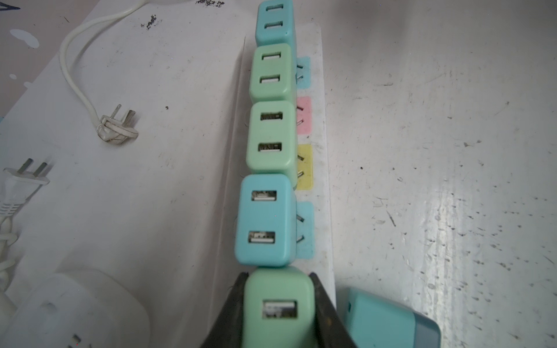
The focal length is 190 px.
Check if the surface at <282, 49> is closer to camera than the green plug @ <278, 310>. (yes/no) No
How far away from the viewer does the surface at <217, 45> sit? About 0.249 m
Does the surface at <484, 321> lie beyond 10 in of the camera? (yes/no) No
